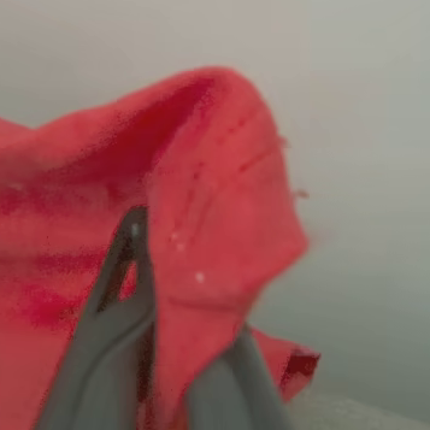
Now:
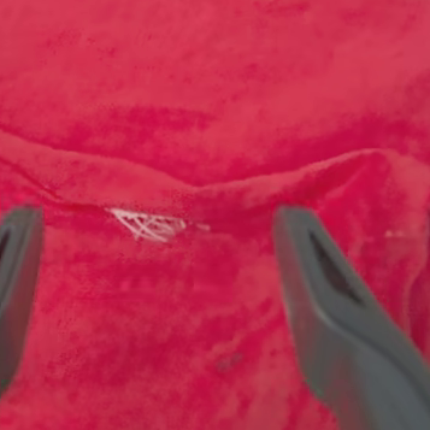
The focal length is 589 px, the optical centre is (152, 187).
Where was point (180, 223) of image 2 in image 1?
moved
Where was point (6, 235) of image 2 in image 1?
moved
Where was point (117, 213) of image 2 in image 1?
moved
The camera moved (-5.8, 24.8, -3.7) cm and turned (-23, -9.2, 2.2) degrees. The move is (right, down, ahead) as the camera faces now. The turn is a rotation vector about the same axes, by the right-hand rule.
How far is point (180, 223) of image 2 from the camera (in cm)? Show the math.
Match in image 1: it moved, so can't triangulate
Estimated depth ≈ 15.5 cm
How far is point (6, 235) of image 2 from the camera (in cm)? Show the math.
Match in image 1: it moved, so can't triangulate
Estimated depth ≈ 9.7 cm
